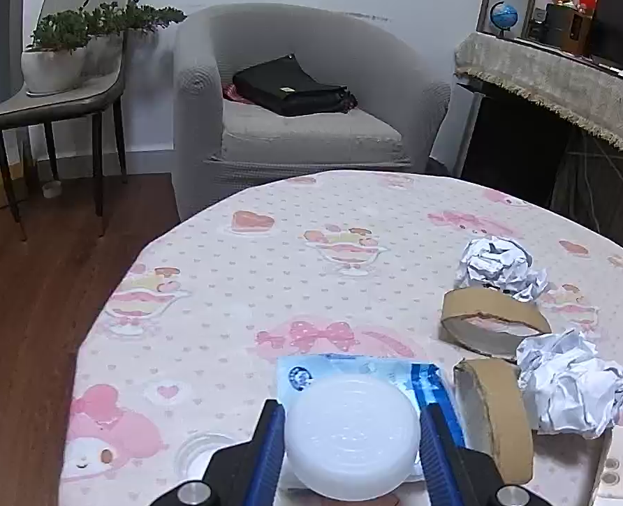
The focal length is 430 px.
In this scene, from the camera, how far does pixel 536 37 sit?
144.7 cm

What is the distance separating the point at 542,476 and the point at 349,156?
0.980 meters

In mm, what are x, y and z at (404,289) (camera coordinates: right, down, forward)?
(56, 22, 256)

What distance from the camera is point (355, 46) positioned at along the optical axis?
128.8 cm

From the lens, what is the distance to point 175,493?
74 mm

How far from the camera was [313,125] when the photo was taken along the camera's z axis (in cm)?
107.7

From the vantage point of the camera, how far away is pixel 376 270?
27.0 cm

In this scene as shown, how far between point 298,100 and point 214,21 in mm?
404

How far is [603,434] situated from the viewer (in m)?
0.167

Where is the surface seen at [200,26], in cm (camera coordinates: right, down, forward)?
(-31.3, -62.4, 103.4)

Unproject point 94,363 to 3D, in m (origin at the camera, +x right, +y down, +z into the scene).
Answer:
(-0.104, 0.049, 0.181)

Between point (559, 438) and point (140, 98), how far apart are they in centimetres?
164.7

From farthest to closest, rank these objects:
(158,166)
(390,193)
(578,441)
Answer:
1. (158,166)
2. (390,193)
3. (578,441)

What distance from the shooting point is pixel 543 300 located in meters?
0.263

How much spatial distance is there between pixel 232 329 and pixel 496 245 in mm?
164

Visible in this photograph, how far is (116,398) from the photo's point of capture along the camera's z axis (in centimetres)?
16.7

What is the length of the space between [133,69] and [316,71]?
67.4 centimetres

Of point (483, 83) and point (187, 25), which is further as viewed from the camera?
point (483, 83)

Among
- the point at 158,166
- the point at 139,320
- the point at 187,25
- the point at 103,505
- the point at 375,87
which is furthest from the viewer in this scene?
the point at 158,166

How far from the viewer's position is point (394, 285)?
10.17 inches

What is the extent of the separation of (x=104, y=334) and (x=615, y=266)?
0.407 metres

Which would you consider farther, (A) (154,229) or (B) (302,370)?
(A) (154,229)

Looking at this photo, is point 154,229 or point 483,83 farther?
point 483,83
